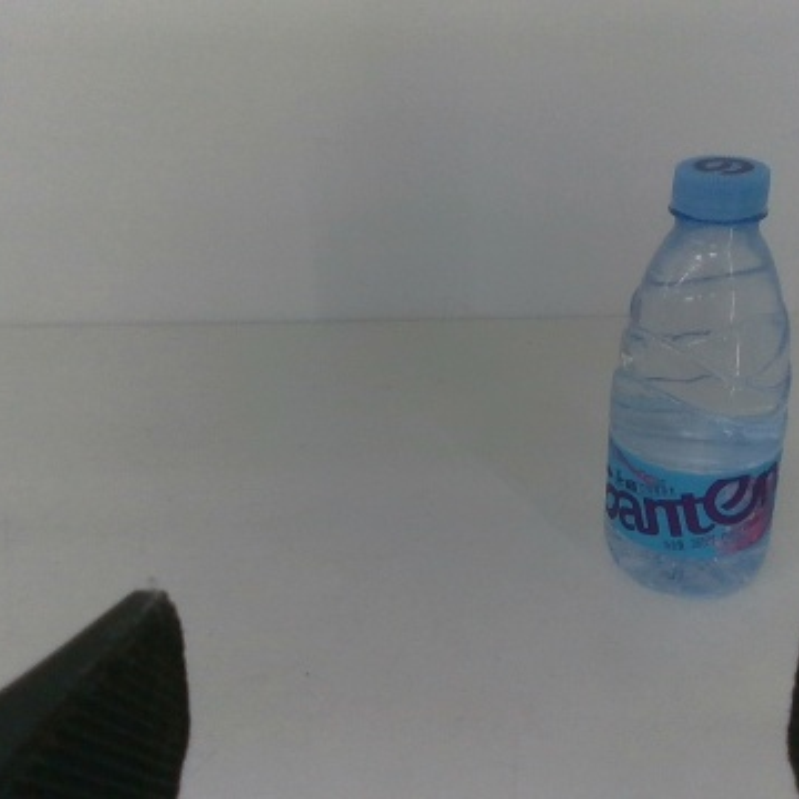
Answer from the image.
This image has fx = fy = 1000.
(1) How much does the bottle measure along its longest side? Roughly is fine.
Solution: About 7 inches, I think.
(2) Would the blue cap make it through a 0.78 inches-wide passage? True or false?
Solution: false
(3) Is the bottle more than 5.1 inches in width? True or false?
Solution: false
